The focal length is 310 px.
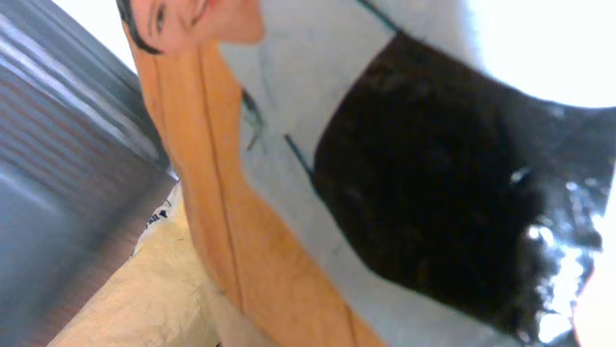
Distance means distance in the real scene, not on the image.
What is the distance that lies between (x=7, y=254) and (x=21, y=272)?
0.089 feet

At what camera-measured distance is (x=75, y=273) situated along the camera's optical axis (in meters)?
0.439

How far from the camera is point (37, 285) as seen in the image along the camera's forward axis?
40.1cm

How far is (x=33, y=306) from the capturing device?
1.290 feet

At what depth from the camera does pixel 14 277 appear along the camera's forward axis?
0.386 m

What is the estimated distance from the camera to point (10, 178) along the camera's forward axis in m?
0.416

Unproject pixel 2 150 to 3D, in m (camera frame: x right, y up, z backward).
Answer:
(-0.402, 0.031, -0.405)

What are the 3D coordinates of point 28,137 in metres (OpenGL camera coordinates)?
(-0.359, 0.047, -0.395)

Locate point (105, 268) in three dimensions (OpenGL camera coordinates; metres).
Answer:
(-0.309, -0.142, -0.468)

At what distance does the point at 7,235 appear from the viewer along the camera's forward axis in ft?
1.289

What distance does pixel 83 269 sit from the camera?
44.7cm

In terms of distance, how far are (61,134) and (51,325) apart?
246 mm

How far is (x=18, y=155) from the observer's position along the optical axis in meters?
0.410

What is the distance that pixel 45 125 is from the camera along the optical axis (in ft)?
1.266
